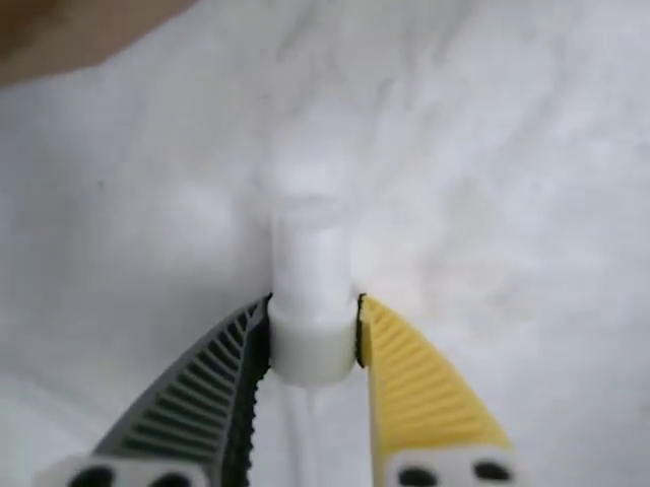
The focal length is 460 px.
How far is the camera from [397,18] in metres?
0.095

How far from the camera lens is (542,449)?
0.148 meters

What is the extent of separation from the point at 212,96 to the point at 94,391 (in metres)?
0.093

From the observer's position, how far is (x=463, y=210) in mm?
113

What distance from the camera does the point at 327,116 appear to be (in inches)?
4.07

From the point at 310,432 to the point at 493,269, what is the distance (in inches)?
2.97

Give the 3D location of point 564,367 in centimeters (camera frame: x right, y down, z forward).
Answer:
(6.9, 3.6, 13.4)

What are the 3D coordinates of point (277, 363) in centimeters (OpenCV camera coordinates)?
(-1.2, 3.0, 11.8)

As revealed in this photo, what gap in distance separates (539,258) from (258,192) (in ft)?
0.243

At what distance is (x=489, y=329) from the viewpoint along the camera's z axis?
0.128 metres

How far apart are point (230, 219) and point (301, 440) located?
0.077 meters

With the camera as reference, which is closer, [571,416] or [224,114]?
[224,114]

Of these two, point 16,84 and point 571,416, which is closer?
point 16,84

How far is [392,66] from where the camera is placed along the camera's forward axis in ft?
0.325

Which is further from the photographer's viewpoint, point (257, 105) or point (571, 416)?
point (571, 416)

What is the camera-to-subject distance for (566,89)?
0.102 m

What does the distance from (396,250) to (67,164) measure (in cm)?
8.1

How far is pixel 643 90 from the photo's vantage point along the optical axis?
10.2 cm

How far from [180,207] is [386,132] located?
5.3 centimetres

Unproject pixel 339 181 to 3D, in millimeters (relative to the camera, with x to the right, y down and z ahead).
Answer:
(3, -15, 110)

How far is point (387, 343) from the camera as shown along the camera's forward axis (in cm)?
10.8
